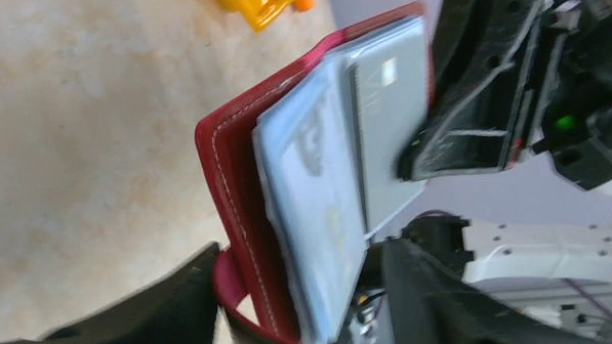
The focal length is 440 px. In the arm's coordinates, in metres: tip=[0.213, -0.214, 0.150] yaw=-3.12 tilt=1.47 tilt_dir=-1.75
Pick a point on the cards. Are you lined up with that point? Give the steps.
Cards: at (319, 182)
Where the gripper would land if it went straight down: (37, 294)
Gap right in the picture: about -0.001 m
Gap up in the picture: about 0.024 m
Picture right, in the arm's axes = (cos(yaw), sin(yaw)) = (cos(-3.12), sin(-3.12)) = (-1.000, -0.022)
Picture up, in the arm's axes = (-sin(yaw), cos(yaw)) = (0.022, -1.000)
Move = gap right * picture right + gap up * picture up = -0.001 * (-1.000, -0.022) + 0.024 * (0.022, -1.000) = (0.002, -0.024) m
Target = tip + move = (0.213, -0.214) + (0.002, -0.024) = (0.215, -0.238) m
Distance to move = sqrt(0.002^2 + (-0.024)^2) = 0.024 m
Lined up (within 0.02 m)? 0.024 >= 0.02, so no
